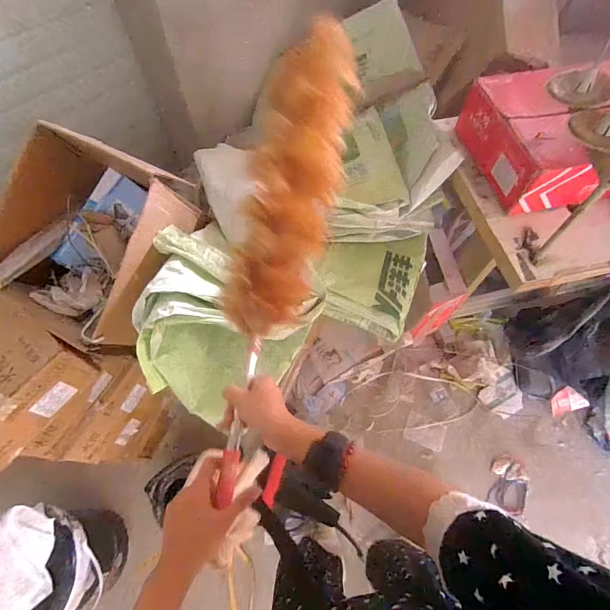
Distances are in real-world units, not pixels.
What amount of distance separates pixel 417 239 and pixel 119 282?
789 millimetres

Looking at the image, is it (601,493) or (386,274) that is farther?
(601,493)

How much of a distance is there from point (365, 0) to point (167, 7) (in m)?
0.692

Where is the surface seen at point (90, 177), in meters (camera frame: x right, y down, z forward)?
(-0.566, -0.335, 0.949)

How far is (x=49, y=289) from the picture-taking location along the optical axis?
87.2cm

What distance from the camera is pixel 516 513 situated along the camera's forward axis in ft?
3.963

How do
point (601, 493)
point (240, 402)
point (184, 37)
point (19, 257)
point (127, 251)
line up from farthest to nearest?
point (601, 493)
point (184, 37)
point (19, 257)
point (127, 251)
point (240, 402)

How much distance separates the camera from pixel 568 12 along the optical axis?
4.493 ft

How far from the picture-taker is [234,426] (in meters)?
0.443

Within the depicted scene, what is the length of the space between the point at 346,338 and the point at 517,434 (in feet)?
2.604

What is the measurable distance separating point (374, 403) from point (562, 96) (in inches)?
42.11

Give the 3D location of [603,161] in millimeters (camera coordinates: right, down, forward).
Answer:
(498, -239, 592)

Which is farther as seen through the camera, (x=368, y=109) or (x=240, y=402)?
(x=368, y=109)

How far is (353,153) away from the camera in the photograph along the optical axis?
1088 millimetres

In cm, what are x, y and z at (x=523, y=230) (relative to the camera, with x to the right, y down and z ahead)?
(49.2, -16.7, 79.9)

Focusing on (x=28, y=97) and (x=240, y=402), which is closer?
(x=240, y=402)

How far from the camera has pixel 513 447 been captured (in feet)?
4.358

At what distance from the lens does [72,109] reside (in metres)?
1.303

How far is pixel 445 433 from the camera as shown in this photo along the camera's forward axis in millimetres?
1313

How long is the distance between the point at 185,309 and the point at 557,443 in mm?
1430

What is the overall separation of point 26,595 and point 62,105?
1.454 m

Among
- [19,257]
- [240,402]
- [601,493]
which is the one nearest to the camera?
[240,402]

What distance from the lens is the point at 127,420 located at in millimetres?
1063
